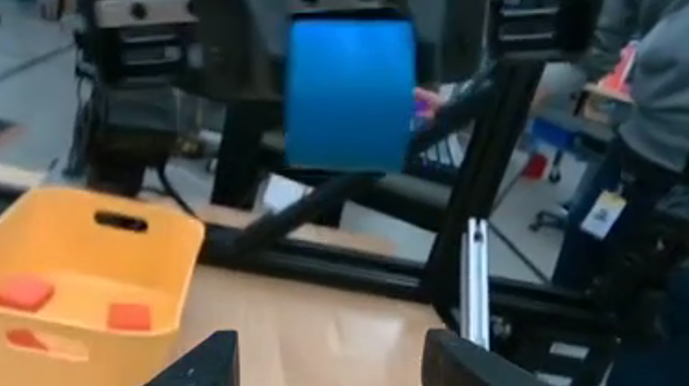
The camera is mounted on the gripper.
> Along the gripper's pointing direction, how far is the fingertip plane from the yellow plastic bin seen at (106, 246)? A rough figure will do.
Roughly 39 centimeters
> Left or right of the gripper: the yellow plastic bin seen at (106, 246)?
Left
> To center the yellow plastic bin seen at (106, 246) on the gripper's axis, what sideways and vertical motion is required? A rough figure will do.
Left: 15 centimeters, then down: 11 centimeters
